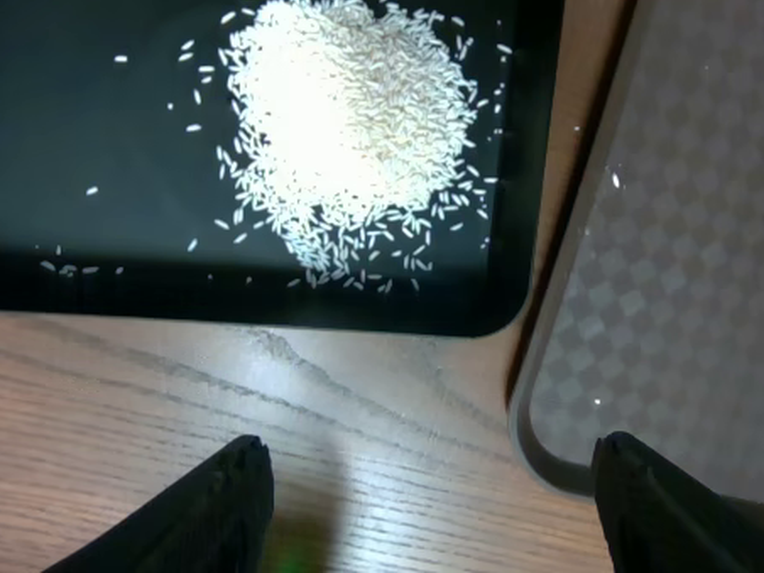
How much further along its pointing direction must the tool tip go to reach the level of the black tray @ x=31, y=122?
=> 6.7 in.
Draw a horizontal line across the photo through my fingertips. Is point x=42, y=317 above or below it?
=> Above.
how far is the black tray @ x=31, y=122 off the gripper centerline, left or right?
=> 6.8 in to the left.
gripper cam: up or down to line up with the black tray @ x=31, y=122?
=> Up.
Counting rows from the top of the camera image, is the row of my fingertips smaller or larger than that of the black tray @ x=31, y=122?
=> Larger.
